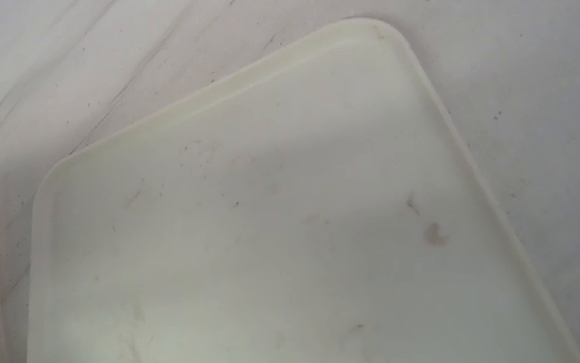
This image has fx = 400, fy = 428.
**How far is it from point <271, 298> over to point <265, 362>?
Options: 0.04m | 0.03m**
0.03m

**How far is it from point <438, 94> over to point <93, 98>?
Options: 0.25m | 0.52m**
0.25m

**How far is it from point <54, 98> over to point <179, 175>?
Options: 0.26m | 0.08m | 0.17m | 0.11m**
0.17m

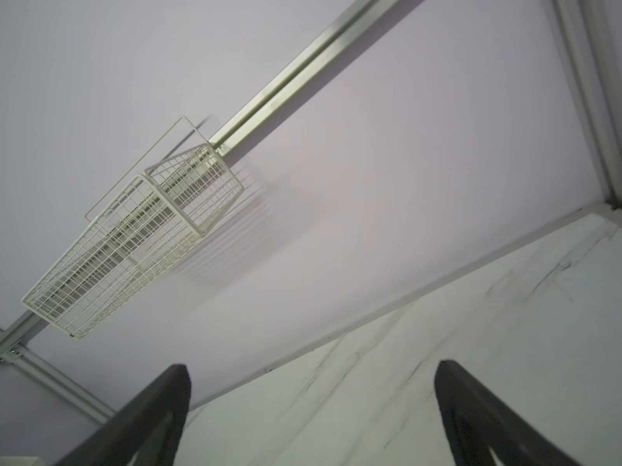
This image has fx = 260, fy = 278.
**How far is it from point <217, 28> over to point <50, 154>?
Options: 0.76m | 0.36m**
0.36m

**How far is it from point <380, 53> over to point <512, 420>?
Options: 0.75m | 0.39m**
0.39m

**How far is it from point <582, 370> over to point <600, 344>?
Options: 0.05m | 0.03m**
0.03m

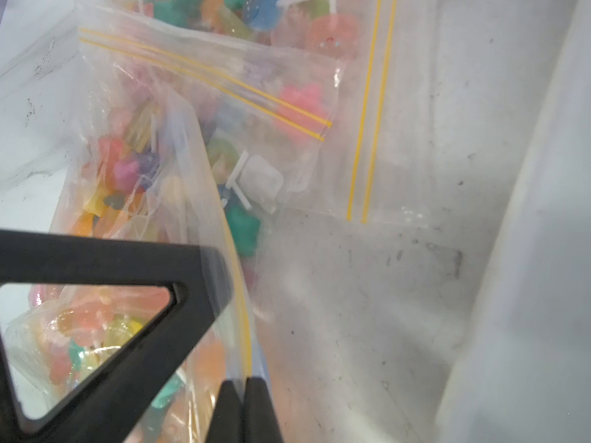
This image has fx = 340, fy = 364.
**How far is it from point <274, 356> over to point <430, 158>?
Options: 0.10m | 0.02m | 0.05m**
0.10m

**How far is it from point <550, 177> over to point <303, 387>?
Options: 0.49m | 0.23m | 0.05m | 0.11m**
0.11m

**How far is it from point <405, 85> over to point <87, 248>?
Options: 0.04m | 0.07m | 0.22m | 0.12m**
0.12m

